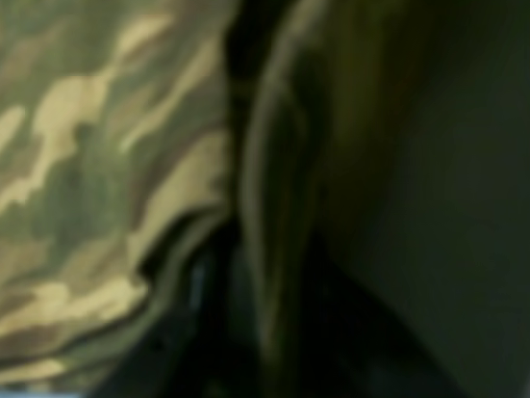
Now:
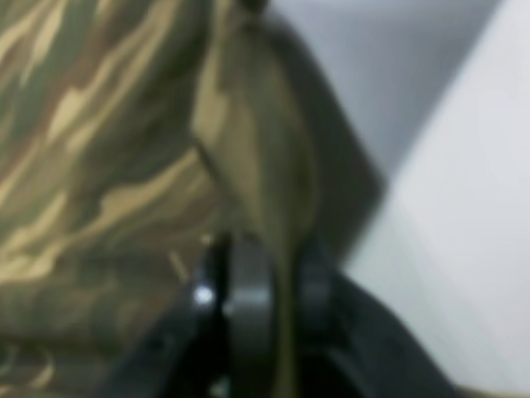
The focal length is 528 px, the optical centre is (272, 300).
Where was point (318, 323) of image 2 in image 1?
on the gripper
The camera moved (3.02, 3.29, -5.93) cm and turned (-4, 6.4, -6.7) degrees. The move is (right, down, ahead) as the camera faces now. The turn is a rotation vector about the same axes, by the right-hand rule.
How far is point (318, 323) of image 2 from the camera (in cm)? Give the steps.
Same point in image 1: it moves with the camera, so can't triangulate
Estimated depth ~ 9.2 cm
